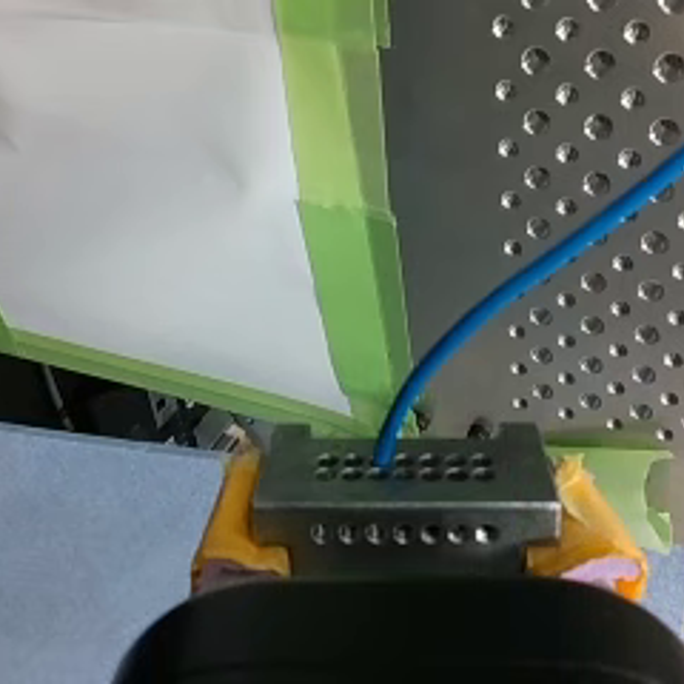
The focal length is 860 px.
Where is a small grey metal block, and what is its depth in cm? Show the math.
Pixel: (446, 514)
Endpoints: (255, 500), (557, 500)
Size in the image = 557 − 255 = 302 px
Real size ≈ 4.1 cm
Distance = focal length × real size / size in the image = 860 × 4.1 / 302 = 11.7 cm
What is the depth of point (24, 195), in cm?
44.5
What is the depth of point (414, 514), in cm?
11.5
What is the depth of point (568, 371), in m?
0.34
